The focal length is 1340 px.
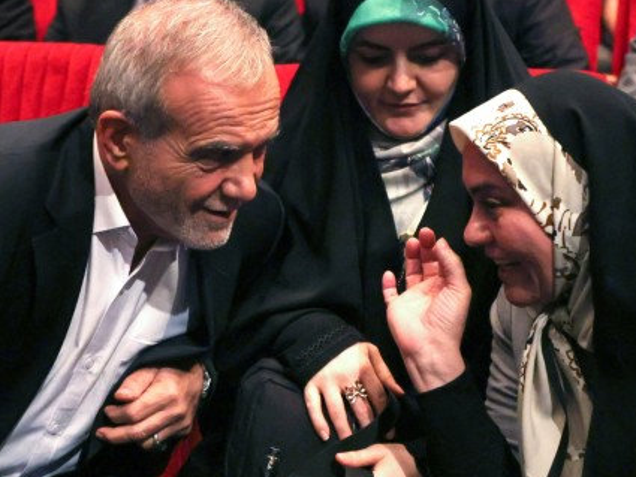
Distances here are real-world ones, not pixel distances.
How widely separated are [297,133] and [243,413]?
47 centimetres

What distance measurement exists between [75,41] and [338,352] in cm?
163

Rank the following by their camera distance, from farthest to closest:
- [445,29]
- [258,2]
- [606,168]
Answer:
[258,2] > [445,29] > [606,168]

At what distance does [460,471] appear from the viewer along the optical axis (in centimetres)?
173

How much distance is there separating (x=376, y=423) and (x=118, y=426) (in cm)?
35

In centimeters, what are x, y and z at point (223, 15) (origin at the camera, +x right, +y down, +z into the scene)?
(-12, -28, 170)

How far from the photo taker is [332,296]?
2.00 m

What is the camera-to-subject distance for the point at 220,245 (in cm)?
182

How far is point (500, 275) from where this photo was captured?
175cm

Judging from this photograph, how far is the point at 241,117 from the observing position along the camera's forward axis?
5.55 ft

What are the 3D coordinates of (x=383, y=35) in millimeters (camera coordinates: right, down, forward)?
(101, -313, 2061)

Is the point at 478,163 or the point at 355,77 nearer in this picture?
the point at 478,163

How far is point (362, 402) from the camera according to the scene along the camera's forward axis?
1885 millimetres

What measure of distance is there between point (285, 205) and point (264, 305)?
0.17 meters

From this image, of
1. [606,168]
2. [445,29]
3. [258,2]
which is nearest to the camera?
[606,168]

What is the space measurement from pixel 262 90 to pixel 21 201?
1.09 feet

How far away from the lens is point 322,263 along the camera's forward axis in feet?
6.67

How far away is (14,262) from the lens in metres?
1.69

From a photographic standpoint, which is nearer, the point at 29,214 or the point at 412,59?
the point at 29,214

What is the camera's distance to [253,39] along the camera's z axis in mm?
1710

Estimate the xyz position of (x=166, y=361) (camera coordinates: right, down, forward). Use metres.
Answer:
(-0.21, 0.17, 1.86)

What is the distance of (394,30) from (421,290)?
444mm

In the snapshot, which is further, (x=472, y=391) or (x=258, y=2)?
(x=258, y=2)
